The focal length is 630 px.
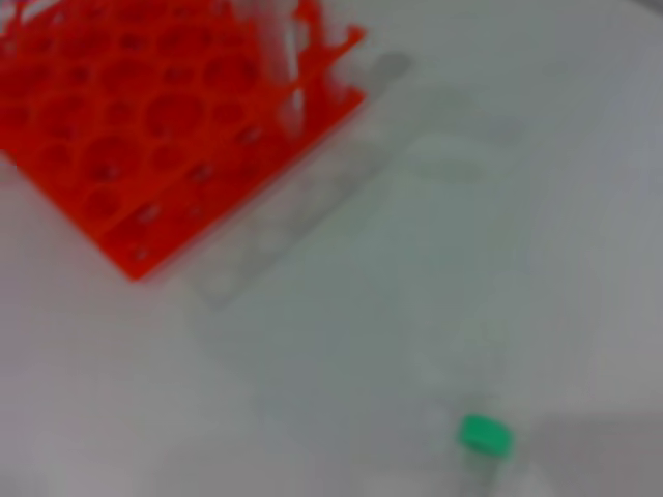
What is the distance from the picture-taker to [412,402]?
0.291 metres

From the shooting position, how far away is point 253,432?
28.6 centimetres

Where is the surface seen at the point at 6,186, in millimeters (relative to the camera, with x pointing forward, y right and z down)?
(356, -186, -36)

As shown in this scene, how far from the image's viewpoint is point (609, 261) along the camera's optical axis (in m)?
0.326

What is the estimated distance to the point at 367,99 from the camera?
0.386m

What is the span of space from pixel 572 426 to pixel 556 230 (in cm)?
10.4

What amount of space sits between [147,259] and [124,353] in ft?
0.162

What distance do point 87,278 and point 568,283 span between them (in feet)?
0.808

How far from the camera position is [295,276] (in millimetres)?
325

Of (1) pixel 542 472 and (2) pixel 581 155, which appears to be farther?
(2) pixel 581 155

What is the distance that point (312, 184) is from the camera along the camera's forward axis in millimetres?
354

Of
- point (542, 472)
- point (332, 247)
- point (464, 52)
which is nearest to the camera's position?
point (542, 472)

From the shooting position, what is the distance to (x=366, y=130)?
1.225 feet

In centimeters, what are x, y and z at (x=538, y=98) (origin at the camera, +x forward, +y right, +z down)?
(38.3, 12.1, -9.2)

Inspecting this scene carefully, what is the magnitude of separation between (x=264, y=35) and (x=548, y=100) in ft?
0.601

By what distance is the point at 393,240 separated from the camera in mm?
334

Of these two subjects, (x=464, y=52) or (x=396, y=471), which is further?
(x=464, y=52)

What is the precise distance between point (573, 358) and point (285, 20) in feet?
0.676

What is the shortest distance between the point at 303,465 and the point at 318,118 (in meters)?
0.193

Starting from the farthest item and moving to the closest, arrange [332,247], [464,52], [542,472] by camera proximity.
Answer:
[464,52] → [332,247] → [542,472]

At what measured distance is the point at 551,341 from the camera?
0.999 feet

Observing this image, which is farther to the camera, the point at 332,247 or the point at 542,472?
the point at 332,247

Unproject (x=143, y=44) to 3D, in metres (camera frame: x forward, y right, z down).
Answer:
(0.355, -0.109, -0.116)
